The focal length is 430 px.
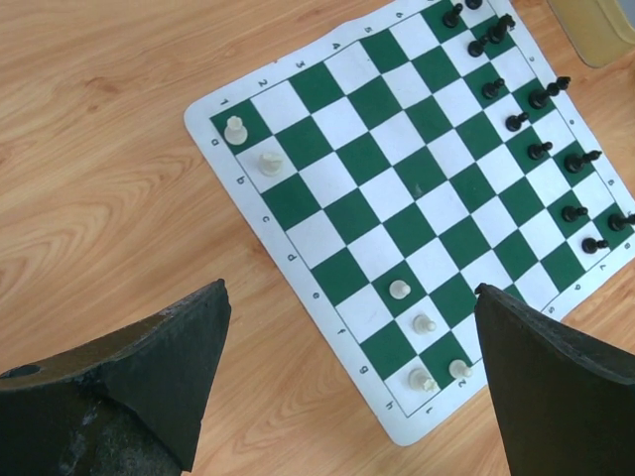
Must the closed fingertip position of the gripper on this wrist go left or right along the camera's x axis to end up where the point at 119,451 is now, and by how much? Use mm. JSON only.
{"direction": "left", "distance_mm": 49}

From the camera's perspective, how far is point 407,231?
1.214 ft

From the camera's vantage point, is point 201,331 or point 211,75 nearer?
point 201,331

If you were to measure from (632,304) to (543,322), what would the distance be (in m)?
0.390

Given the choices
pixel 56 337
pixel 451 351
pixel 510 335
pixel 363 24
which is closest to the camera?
pixel 510 335

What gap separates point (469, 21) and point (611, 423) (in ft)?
1.406

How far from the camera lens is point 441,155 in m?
0.383

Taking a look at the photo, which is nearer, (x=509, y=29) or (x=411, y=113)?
(x=411, y=113)

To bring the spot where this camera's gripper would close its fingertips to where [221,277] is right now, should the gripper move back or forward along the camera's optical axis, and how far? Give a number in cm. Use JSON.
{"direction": "forward", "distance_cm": 19.7}

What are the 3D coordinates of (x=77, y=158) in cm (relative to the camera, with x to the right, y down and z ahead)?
(-18.1, -6.1, 34.2)

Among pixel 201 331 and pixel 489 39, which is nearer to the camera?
pixel 201 331

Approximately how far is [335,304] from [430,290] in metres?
0.084

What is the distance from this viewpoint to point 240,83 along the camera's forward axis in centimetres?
36.6

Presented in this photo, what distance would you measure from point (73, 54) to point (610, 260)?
1.666 ft

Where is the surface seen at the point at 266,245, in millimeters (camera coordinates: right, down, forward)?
(-40, 6, 352)

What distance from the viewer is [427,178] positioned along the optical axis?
0.378m

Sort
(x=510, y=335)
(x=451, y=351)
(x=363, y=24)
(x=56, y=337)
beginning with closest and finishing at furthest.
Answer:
(x=510, y=335), (x=56, y=337), (x=451, y=351), (x=363, y=24)

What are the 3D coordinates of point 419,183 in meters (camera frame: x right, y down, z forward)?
(0.091, -0.048, 0.377)

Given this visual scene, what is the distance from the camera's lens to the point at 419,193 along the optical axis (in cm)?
37.6

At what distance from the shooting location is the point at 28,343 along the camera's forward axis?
323 millimetres

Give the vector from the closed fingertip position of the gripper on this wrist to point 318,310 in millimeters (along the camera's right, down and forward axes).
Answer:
(-10, 41, 203)

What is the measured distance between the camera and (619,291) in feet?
1.295

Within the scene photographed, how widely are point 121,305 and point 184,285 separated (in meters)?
0.047

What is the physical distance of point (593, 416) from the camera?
0.237ft

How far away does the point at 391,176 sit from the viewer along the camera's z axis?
374 millimetres

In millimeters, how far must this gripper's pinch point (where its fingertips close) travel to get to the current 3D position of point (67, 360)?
87
